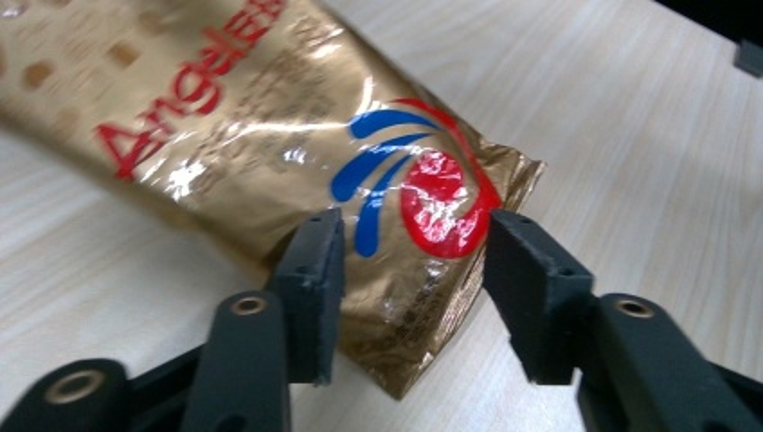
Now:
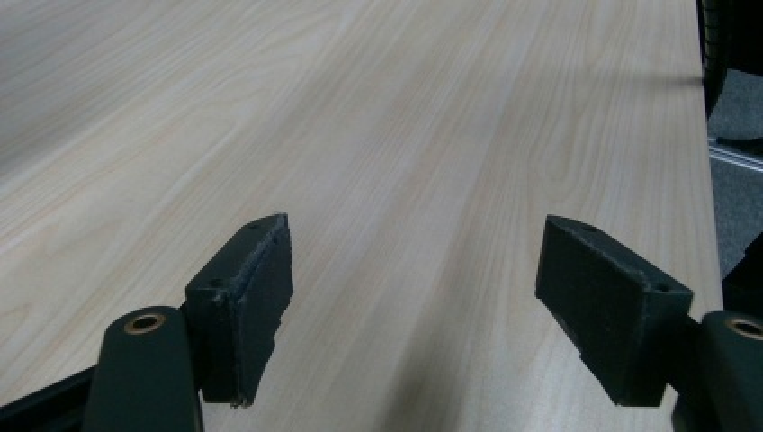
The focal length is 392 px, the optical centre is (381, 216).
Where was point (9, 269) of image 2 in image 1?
[24, 359]
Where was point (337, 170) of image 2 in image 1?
hidden
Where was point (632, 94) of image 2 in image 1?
out of view
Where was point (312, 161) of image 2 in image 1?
hidden
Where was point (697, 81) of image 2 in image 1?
out of view
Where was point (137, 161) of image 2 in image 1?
hidden
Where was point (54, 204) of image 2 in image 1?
[97, 265]
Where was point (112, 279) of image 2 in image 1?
hidden
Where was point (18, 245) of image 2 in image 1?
[42, 322]
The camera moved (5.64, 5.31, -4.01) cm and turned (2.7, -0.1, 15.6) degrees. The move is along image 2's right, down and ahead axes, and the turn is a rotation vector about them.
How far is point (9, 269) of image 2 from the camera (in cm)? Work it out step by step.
Match in image 1: (24, 359)
Lens distortion: small
With the camera's turn undone = (24, 359) rotated by (-2.7, 0.1, -15.6) degrees = (72, 473)
Parallax in y = 473 - 269 = 204 px
Pixels from centre = 473 - 216 = 257 px
Depth = (focal length * move down - pixels from centre * move ahead) / parallax = (392 * 5.31 - 257 * (-4.01)) / 204 = (2081.52 - (-1030.57)) / 204 = 3112.09 / 204 = 15.3 cm
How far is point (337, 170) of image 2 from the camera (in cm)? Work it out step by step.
Match in image 1: hidden, so can't triangulate
Depth by eye ~ 18.7 cm
